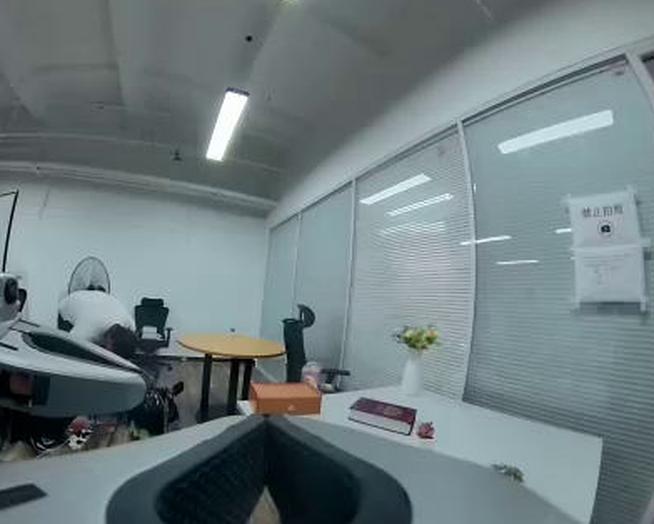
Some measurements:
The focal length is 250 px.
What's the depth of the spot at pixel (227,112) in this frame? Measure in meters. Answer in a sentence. The camera sees the spot at pixel (227,112) at a depth of 2.065 meters.
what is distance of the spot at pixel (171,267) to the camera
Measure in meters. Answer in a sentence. The depth of the spot at pixel (171,267) is 3.213 meters.
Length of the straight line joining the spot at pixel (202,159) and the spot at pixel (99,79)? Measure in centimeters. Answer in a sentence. The spot at pixel (99,79) lies at a distance from the spot at pixel (202,159) of about 187.1 centimeters.
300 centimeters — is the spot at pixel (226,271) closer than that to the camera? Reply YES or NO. NO.
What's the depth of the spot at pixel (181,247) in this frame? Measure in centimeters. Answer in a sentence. The spot at pixel (181,247) sits 334.0 centimeters from the camera.
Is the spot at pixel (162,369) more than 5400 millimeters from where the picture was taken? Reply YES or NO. NO.
